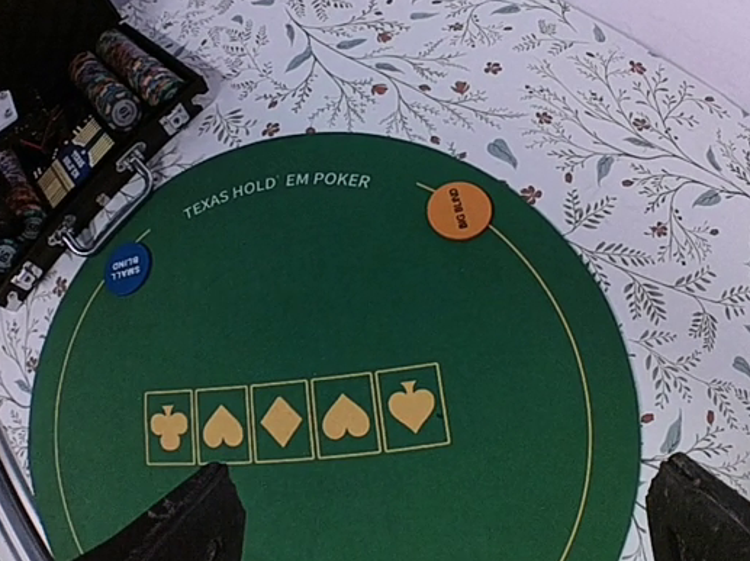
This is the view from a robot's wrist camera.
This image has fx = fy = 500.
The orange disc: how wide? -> 5 centimeters
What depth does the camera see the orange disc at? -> 37 centimeters
